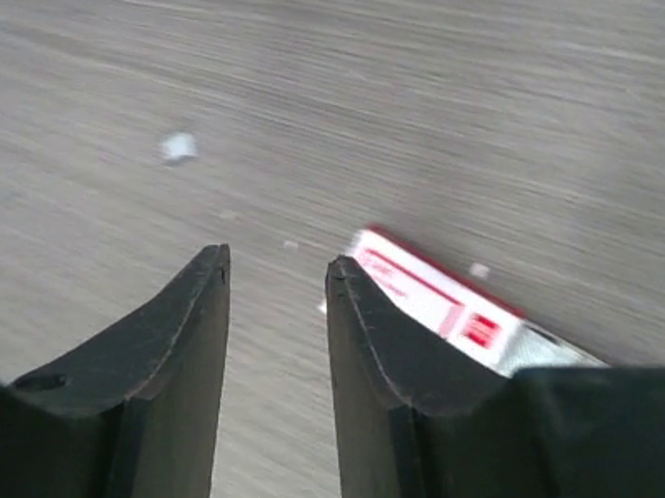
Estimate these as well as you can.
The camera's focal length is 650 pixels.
<question>Kindly provide the distance between the surface at x=42, y=355 and the surface at x=430, y=14. Report lengths in centimetres. Return JSON.</question>
<answer>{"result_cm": 25.5}</answer>
<question>Say how much deeper the surface at x=42, y=355 sits than the surface at x=320, y=260. Report lengths in centimetres. Return JSON.</question>
<answer>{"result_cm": 5.7}</answer>
<question>Please tell me whether the surface at x=469, y=30 or the surface at x=5, y=177 is farther from the camera. Return JSON.</question>
<answer>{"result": "surface at x=5, y=177"}</answer>
<question>Give me the range from the camera to the surface at x=647, y=278. Report lengths in centimetres. Return JSON.</question>
<answer>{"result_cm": 23.5}</answer>
